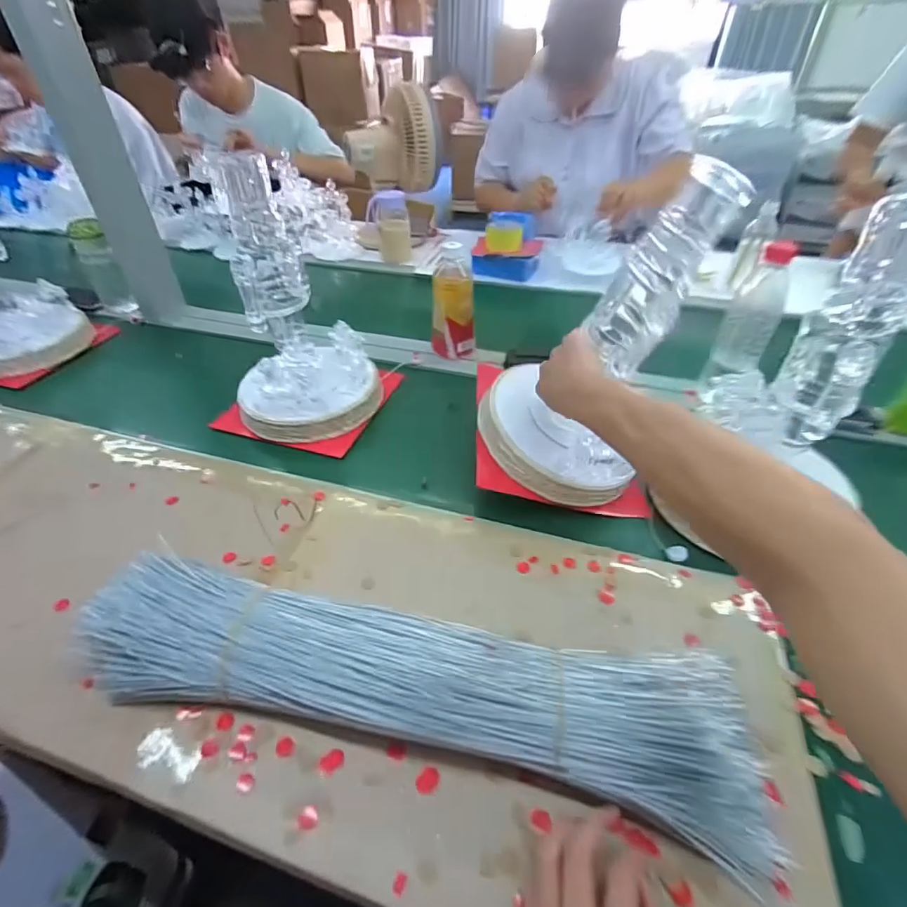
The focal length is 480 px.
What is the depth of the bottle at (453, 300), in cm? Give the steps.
Edges: (453, 241), (453, 359)
True size ≈ 19.5 cm
Apparent size = 359 - 241 = 118 px
Depth = focal length × true size / apparent size = 480 × 19.5 / 118 = 79.3 cm
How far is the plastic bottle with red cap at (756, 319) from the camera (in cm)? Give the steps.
Edges: (779, 240), (713, 380)
True size ≈ 21.5 cm
Apparent size = √((779 - 713)² + (380 - 240)²) = 155 px
Depth = focal length × true size / apparent size = 480 × 21.5 / 155 = 66.6 cm
